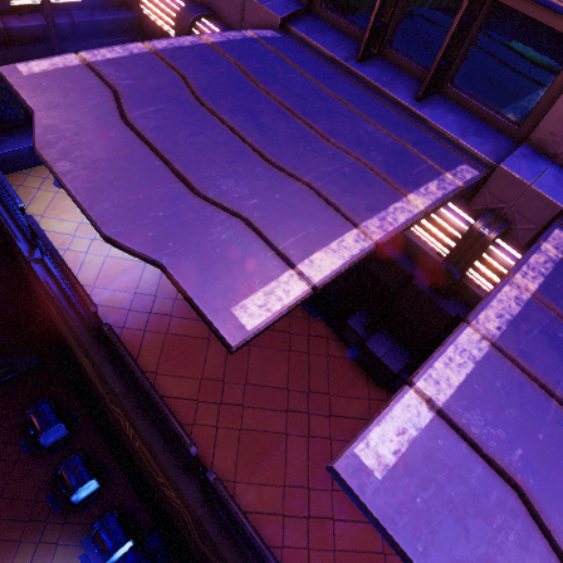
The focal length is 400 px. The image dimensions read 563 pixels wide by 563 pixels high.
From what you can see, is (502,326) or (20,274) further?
(20,274)

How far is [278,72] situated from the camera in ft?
17.4

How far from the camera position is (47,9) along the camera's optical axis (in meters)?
7.50

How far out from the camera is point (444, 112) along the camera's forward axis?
5.43 meters

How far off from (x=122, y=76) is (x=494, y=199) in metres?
4.80

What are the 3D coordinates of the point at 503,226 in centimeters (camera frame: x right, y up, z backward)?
(281, 70, -499)

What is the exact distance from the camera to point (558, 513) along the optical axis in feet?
8.55

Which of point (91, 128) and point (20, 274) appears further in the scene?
point (20, 274)

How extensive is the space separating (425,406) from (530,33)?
15.6 ft

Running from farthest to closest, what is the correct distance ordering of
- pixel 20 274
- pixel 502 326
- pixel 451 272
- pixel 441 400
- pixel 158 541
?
1. pixel 20 274
2. pixel 158 541
3. pixel 451 272
4. pixel 502 326
5. pixel 441 400

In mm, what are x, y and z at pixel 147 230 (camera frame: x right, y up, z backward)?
(-1107, 433, -3342)

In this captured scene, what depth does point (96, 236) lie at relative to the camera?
9703 millimetres

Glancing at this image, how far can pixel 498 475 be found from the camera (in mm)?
2675

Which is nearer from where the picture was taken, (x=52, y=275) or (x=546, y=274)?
(x=546, y=274)

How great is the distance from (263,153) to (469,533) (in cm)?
356

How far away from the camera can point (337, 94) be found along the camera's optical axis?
5.30 m

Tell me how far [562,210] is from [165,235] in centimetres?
458

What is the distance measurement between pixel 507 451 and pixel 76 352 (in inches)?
390

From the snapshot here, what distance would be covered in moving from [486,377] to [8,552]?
41.5ft

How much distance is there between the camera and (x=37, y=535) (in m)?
10.8

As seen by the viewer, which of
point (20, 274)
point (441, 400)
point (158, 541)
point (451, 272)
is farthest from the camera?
point (20, 274)

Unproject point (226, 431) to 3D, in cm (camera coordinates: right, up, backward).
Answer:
(-101, -277, -772)

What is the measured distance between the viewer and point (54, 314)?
9954mm
